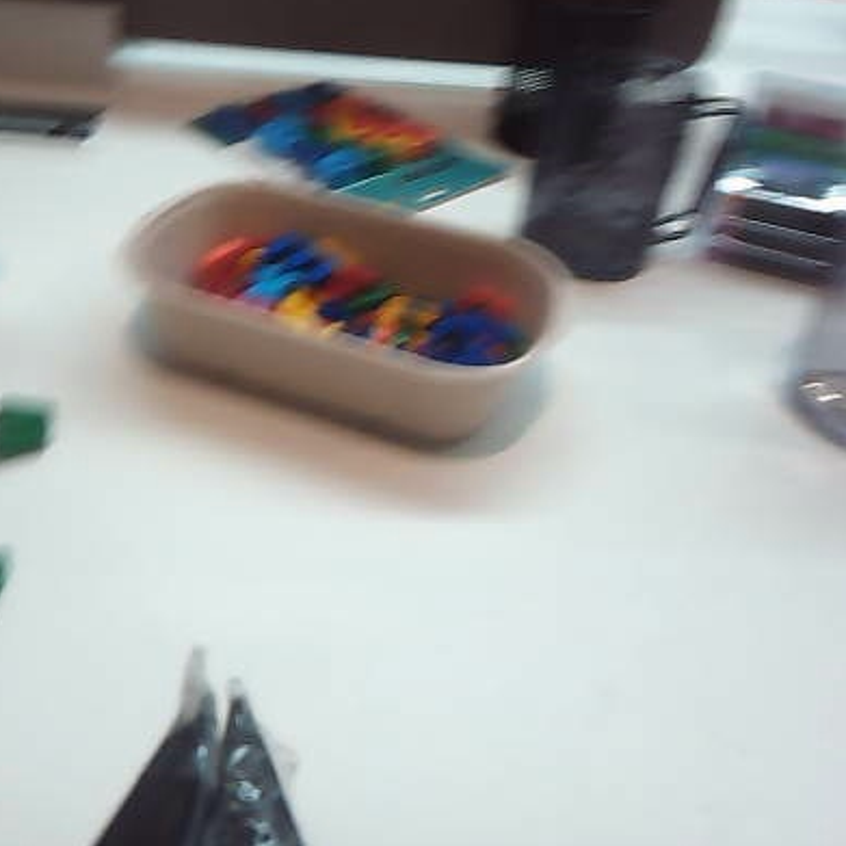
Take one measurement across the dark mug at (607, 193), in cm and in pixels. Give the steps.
Real size ≈ 11.5 cm
Edge pixels: (576, 273), (661, 62)
Apparent size = √((661 - 576)² + (273 - 62)²) = 227 px
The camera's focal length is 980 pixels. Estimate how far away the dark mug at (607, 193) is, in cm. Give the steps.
Depth = focal length × real size / apparent size = 980 × 11.5 / 227 = 49.6 cm
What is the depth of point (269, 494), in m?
0.370
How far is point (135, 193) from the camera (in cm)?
56.2
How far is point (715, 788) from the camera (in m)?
0.281
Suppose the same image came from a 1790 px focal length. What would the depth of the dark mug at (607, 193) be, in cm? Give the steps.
Depth = focal length × real size / apparent size = 1790 × 11.5 / 227 = 90.7 cm
